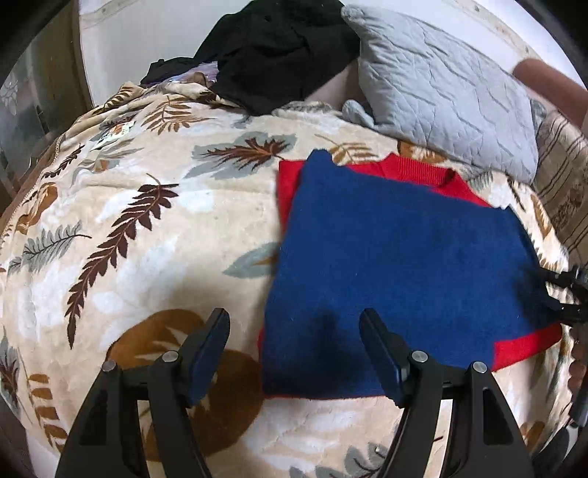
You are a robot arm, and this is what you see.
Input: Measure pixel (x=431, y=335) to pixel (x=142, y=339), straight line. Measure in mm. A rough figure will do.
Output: 225 millimeters
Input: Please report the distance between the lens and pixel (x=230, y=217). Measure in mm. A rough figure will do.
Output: 213 millimeters
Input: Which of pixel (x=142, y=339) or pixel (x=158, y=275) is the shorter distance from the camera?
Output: pixel (x=142, y=339)
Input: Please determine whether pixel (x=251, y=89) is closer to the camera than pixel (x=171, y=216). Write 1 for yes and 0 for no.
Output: 0
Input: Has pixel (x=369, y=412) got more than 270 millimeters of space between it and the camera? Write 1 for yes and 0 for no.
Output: 0
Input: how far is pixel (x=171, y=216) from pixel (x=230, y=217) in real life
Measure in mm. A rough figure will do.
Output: 65 millimeters
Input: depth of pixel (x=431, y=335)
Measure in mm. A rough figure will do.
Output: 145 millimeters
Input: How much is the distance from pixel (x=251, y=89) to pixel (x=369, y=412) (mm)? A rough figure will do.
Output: 521 millimeters
